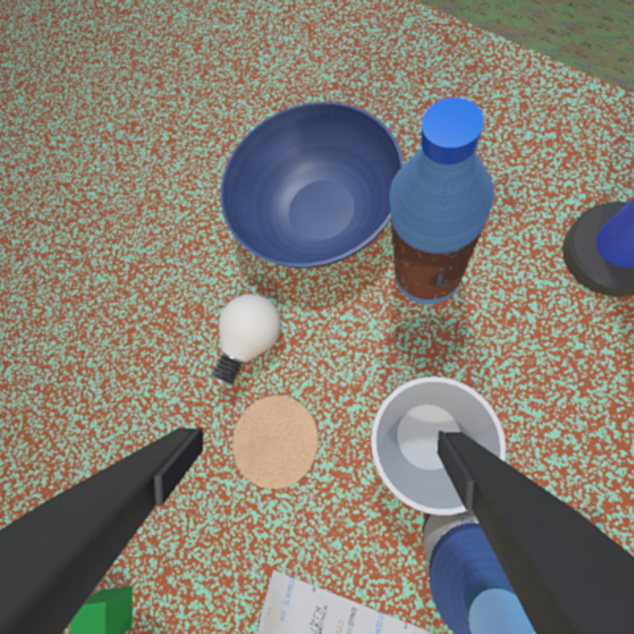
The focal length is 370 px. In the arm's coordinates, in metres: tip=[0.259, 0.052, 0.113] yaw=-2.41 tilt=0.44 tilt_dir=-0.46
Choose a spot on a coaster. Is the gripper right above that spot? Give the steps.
Coaster: pixel (275, 441)
Going straight down, the gripper lands at: (367, 427)
Error right in the picture ≈ -0.088 m
Error up in the picture ≈ -0.015 m
Picture right, in the arm's axes = (cos(yaw), sin(yaw)) = (cos(-2.41), sin(-2.41)) = (-0.744, -0.668)
Picture up, in the arm's axes = (-sin(yaw), cos(yaw)) = (0.668, -0.744)
Move = error right × picture right + error up × picture up = -0.088 × (-0.744, -0.668) + (-0.015) × (0.668, -0.744) = (0.055, 0.070) m
Goal = tip + move = (0.259, 0.052) + (0.055, 0.070) = (0.314, 0.122) m
Length of the move = √(0.055² + 0.070²) = 0.089 m
Lined up (within 0.02 m)? 0.089 ≥ 0.02, so no
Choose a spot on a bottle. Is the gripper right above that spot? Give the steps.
Bottle: pixel (469, 577)
Going straight down, the gripper lands at: (367, 427)
Error right in the picture ≈ 0.068 m
Error up in the picture ≈ -0.076 m
Picture right, in the arm's axes = (cos(yaw), sin(yaw)) = (cos(-2.41), sin(-2.41)) = (-0.744, -0.668)
Picture up, in the arm's axes = (-sin(yaw), cos(yaw)) = (0.668, -0.744)
Move = error right × picture right + error up × picture up = 0.068 × (-0.744, -0.668) + (-0.076) × (0.668, -0.744) = (-0.101, 0.011) m
Goal = tip + move = (0.259, 0.052) + (-0.101, 0.011) = (0.158, 0.063) m
Length of the move = √((-0.101)² + 0.011²) = 0.102 m
Lined up (within 0.02 m)? 0.102 ≥ 0.02, so no
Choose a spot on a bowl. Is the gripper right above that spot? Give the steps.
Bowl: pixel (311, 184)
Going straight down, the gripper lands at: (367, 427)
Error right in the picture ≈ -0.065 m
Error up in the picture ≈ 0.266 m
Picture right, in the arm's axes = (cos(yaw), sin(yaw)) = (cos(-2.41), sin(-2.41)) = (-0.744, -0.668)
Picture up, in the arm's axes = (-sin(yaw), cos(yaw)) = (0.668, -0.744)
Move = error right × picture right + error up × picture up = -0.065 × (-0.744, -0.668) + 0.266 × (0.668, -0.744) = (0.226, -0.154) m
Goal = tip + move = (0.259, 0.052) + (0.226, -0.154) = (0.485, -0.102) m
Length of the move = √(0.226² + (-0.154)²) = 0.273 m
Lined up (within 0.02 m)? 0.273 ≥ 0.02, so no
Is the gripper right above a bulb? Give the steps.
Bulb: pixel (245, 334)
Going straight down, the gripper lands at: (367, 427)
Error right in the picture ≈ -0.106 m
Error up in the picture ≈ 0.079 m
Picture right, in the arm's axes = (cos(yaw), sin(yaw)) = (cos(-2.41), sin(-2.41)) = (-0.744, -0.668)
Picture up, in the arm's axes = (-sin(yaw), cos(yaw)) = (0.668, -0.744)
Move = error right × picture right + error up × picture up = -0.106 × (-0.744, -0.668) + 0.079 × (0.668, -0.744) = (0.132, 0.012) m
Goal = tip + move = (0.259, 0.052) + (0.132, 0.012) = (0.391, 0.064) m
Length of the move = √(0.132² + 0.012²) = 0.133 m
Lined up (within 0.02 m)? 0.133 ≥ 0.02, so no
